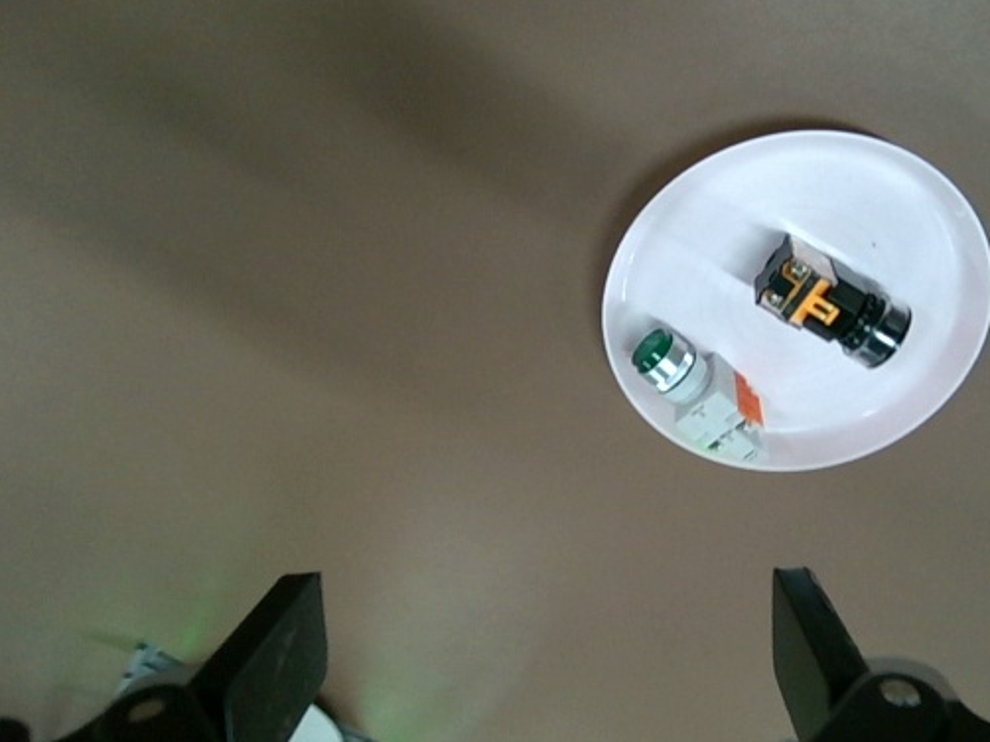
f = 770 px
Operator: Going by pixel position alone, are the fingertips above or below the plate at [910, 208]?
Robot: The fingertips appear below the plate at [910, 208] in the 2D image.
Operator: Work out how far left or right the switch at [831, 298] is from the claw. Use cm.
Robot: I'd say 11.7 centimetres to the right.
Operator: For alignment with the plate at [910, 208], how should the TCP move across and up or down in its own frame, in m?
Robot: Move the gripper 0.157 metres to the right and 0.083 metres up.
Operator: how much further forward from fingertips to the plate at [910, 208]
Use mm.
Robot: About 198 millimetres.
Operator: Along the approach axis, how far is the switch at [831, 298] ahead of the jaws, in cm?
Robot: The switch at [831, 298] is 18.3 centimetres ahead.
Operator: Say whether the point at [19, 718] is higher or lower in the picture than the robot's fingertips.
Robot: The point at [19, 718] is lower in the picture.
